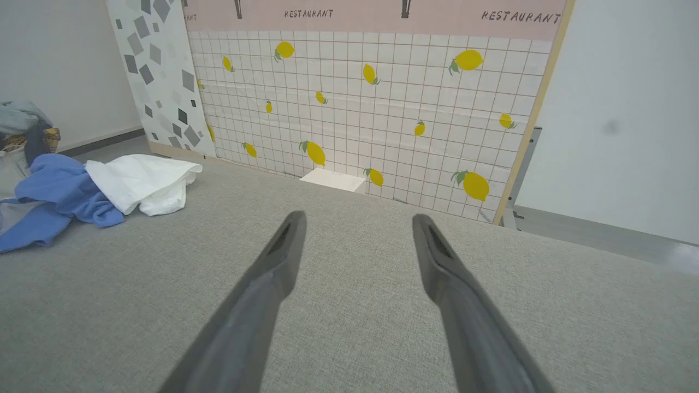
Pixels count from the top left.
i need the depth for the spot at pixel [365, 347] 22.2 cm, roughly.
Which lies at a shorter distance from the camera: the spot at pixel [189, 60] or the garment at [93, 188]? The garment at [93, 188].
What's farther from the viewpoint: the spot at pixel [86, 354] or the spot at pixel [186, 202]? The spot at pixel [186, 202] sits farther back.
